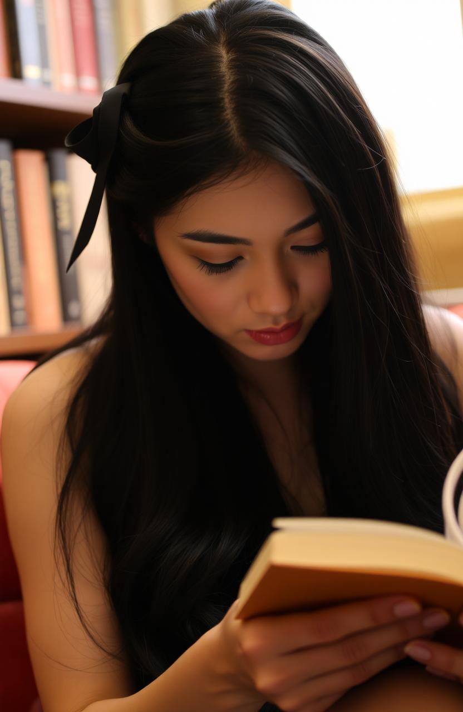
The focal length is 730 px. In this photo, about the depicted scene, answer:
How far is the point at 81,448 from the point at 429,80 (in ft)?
3.40

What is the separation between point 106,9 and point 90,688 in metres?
1.21

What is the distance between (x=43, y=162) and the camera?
1.37 metres

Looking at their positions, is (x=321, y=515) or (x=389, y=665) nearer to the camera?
(x=389, y=665)

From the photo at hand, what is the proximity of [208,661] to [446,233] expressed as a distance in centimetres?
107

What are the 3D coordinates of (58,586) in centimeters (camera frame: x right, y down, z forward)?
(-19, 26, 81)

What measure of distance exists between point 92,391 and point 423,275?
27.5 inches

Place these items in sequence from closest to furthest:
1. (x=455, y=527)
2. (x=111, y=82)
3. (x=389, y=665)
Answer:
(x=455, y=527) → (x=389, y=665) → (x=111, y=82)

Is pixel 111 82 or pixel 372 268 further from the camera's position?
pixel 111 82

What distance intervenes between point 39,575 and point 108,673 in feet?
0.43

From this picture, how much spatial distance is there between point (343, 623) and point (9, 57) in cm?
117

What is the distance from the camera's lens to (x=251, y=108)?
2.29ft

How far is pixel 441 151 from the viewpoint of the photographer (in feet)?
4.76

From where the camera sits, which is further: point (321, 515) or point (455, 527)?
point (321, 515)

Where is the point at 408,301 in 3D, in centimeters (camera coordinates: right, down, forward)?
(21, -6, 85)

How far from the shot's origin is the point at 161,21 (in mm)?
1585

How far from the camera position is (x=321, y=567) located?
0.37 meters

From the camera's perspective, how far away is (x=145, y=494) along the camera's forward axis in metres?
0.84

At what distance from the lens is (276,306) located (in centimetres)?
73

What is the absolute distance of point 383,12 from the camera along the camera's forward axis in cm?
146

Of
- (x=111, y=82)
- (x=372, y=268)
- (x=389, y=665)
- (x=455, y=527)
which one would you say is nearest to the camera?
(x=455, y=527)

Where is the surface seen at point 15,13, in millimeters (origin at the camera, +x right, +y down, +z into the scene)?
(-373, -593, 1258)

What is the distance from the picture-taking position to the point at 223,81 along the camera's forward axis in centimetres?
72
